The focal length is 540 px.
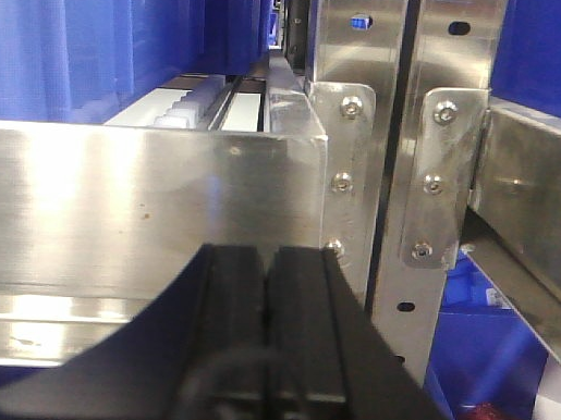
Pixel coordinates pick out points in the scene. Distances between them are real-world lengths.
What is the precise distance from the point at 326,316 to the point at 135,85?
0.308 m

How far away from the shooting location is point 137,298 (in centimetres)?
21.7

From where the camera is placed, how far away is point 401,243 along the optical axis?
1.191 feet

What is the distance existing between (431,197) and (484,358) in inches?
25.58

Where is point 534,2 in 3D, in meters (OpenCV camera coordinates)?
(0.206, -0.169, 0.438)

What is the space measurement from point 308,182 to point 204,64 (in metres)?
0.529

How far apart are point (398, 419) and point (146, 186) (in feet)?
0.503

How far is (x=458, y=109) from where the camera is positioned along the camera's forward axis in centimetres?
32.2

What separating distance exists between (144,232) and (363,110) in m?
0.165

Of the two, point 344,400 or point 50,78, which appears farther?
point 50,78

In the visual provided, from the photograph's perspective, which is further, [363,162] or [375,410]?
[363,162]

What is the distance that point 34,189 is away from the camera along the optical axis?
0.200 meters

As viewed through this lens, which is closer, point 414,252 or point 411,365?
point 414,252

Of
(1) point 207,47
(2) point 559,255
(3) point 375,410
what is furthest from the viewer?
(1) point 207,47

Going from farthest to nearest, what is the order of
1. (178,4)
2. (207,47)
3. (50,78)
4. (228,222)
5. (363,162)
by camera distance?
(207,47) > (178,4) > (363,162) > (50,78) > (228,222)

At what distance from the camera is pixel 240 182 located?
7.98 inches

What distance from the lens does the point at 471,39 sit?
0.305m

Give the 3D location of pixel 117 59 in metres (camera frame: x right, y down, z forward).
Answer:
(-0.099, -0.091, 0.315)

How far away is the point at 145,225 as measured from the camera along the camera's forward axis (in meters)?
0.206

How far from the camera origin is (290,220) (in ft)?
0.687

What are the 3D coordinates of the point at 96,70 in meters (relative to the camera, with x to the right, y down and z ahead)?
(-0.098, -0.075, 0.278)

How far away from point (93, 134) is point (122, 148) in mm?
12

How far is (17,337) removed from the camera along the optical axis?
0.224m
